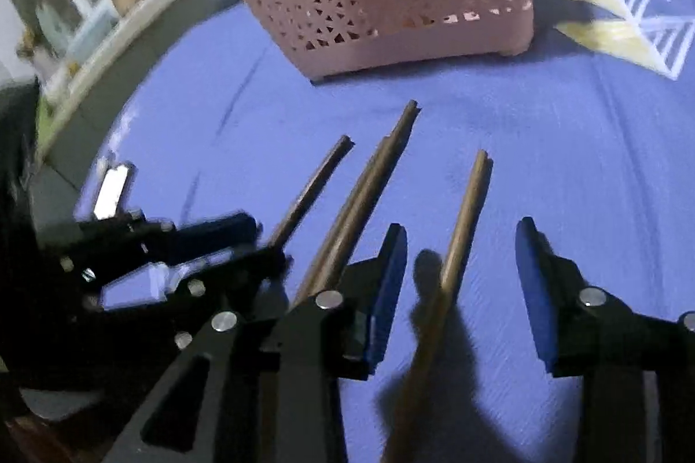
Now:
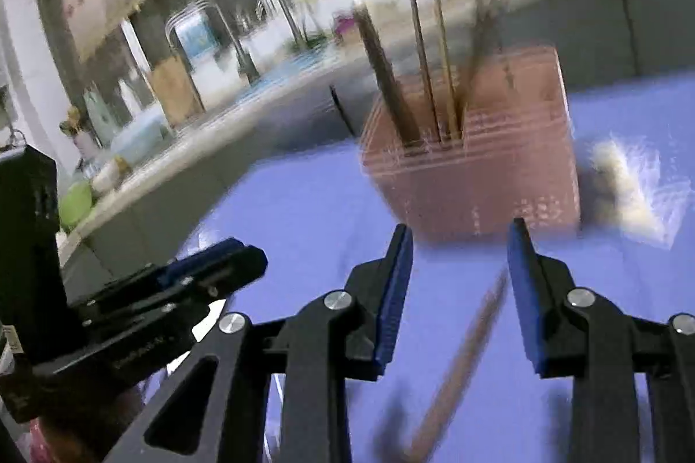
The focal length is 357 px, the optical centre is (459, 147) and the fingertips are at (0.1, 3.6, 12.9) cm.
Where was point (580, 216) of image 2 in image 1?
[534, 22]
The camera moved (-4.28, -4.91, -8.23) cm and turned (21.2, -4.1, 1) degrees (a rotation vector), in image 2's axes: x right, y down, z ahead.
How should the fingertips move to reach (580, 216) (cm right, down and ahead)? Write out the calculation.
In image 1: (534, 22)
Lens distortion: too large to triangulate
Depth by eye ≈ 26.5 cm
Right of the camera ≈ 9.5 cm
Down from the camera ≈ 5.4 cm
Offset = (right, down, depth) − fingertips = (9.5, 5.4, 26.5) − (0.1, 3.6, 12.9) = (9.4, 1.8, 13.6) cm
If I closed now, would that point be between the fingertips? no
